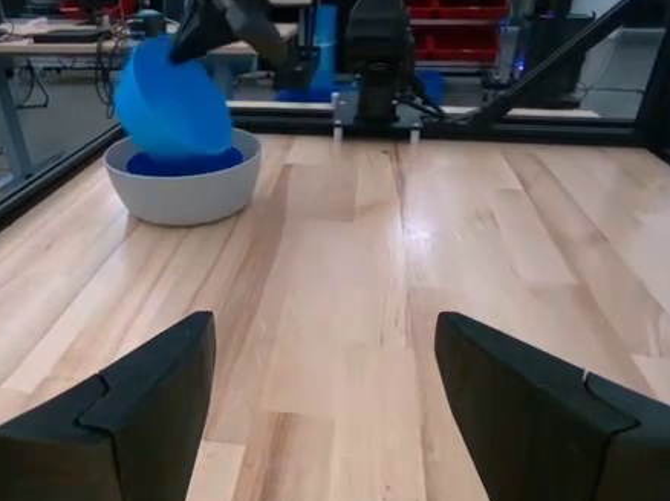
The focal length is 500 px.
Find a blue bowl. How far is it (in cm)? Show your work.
Pixel: (173, 110)
Edges: (133, 50), (202, 154)
Span in the image = √((202 - 133)² + (154 - 50)²) = 125 px
Real span ≈ 11.2 cm
Depth = focal length × real span / span in the image = 500 × 11.2 / 125 = 44.8 cm
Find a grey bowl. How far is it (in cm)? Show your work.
Pixel: (190, 200)
Edges: (113, 185), (257, 174)
Span in the image = √((257 - 113)² + (185 - 174)²) = 144 px
Real span ≈ 14.3 cm
Depth = focal length × real span / span in the image = 500 × 14.3 / 144 = 49.7 cm
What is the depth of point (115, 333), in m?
0.355
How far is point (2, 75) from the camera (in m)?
2.616
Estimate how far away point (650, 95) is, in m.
0.641
